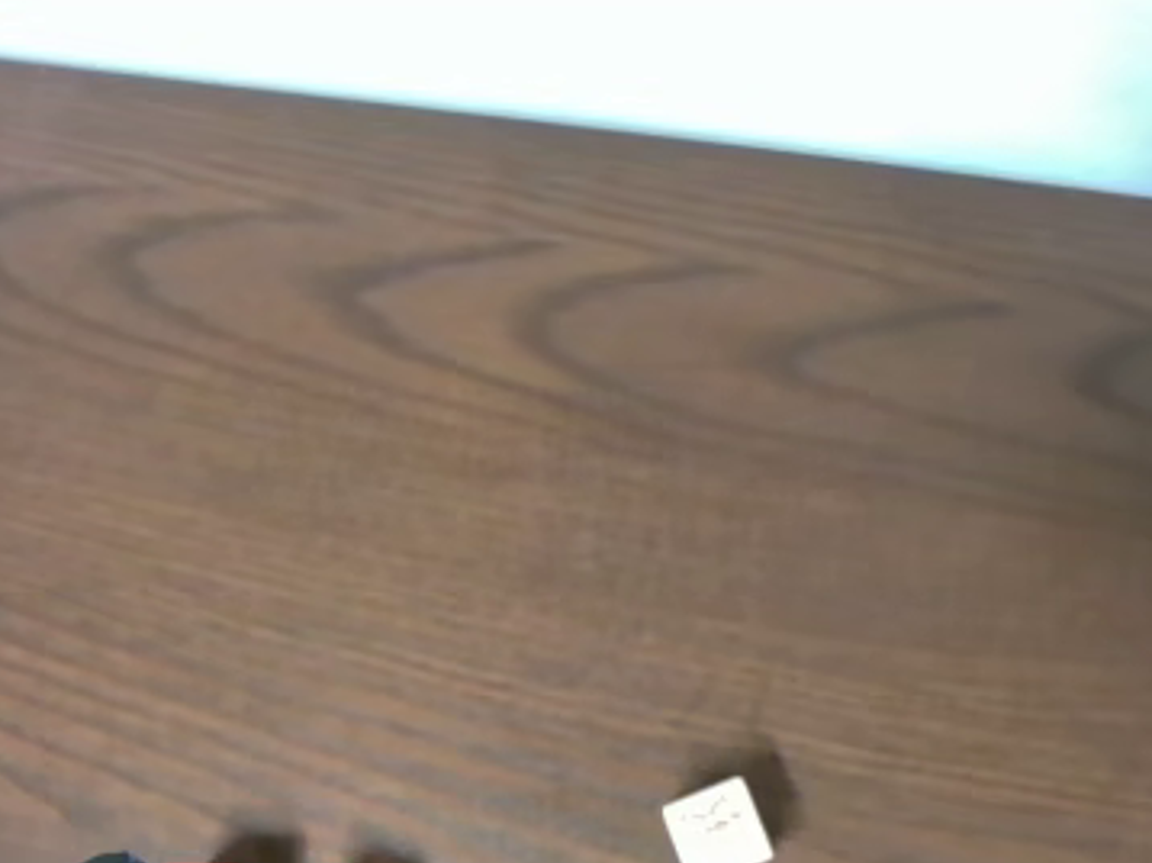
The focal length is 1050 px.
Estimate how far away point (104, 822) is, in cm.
40.8
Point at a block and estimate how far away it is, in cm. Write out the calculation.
Location: (715, 825)
Edge pixels: (677, 848), (759, 817)
Size in pixels = √((759 − 677)² + (848 − 817)²) = 88 px
Physical size ≈ 3.0 cm
Distance = focal length × physical size ÷ size in pixels = 1050 × 3.0 ÷ 88 = 35.8 cm
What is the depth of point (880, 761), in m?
0.396
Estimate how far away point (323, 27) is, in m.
0.498
